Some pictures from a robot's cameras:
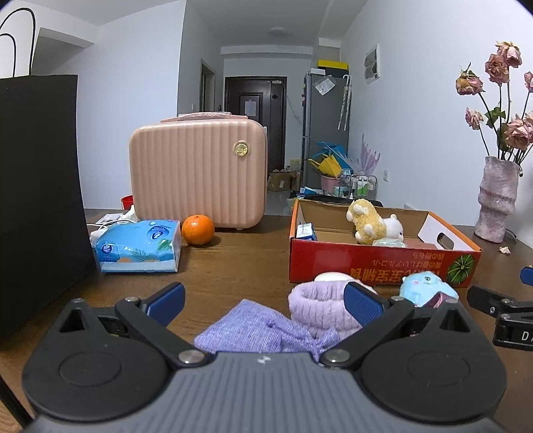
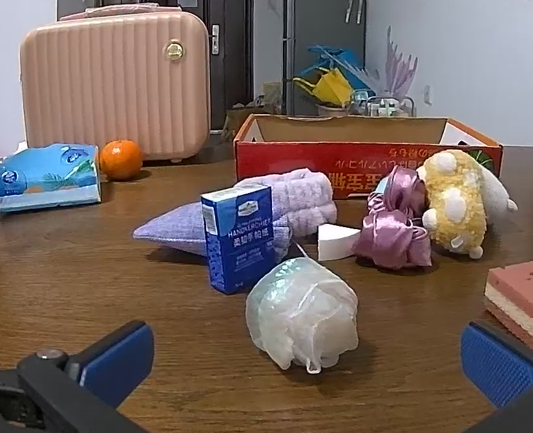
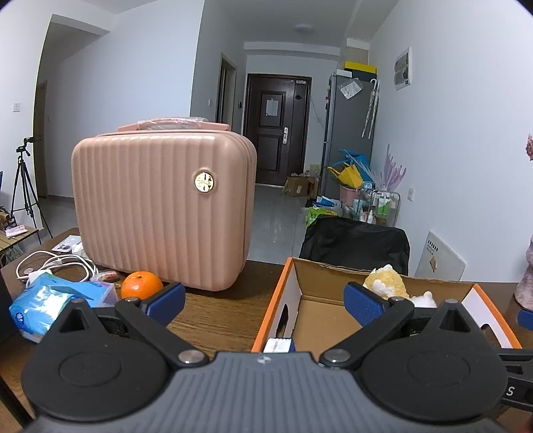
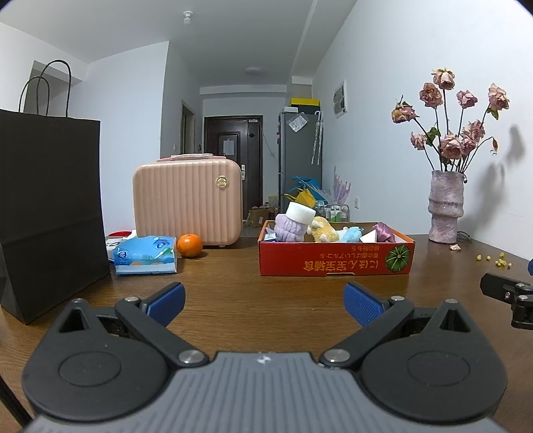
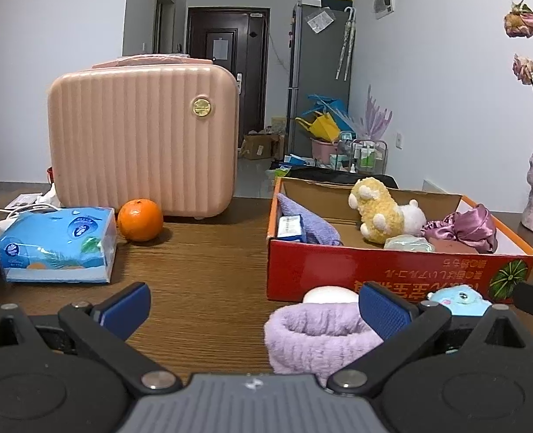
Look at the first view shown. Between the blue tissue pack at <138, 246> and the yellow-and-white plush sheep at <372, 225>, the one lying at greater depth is the yellow-and-white plush sheep.
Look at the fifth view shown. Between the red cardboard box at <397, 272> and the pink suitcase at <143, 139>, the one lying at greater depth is the pink suitcase.
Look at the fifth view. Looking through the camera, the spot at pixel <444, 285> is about 30.8 cm away.
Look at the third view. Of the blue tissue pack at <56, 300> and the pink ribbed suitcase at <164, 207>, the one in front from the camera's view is the blue tissue pack.
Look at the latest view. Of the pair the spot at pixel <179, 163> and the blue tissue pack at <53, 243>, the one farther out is the spot at pixel <179, 163>.
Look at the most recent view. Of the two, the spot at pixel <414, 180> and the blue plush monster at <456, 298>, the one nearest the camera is the blue plush monster at <456, 298>.
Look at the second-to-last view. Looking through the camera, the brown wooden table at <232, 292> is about 41.3 cm away.
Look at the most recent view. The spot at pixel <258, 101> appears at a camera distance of 451.5 cm.
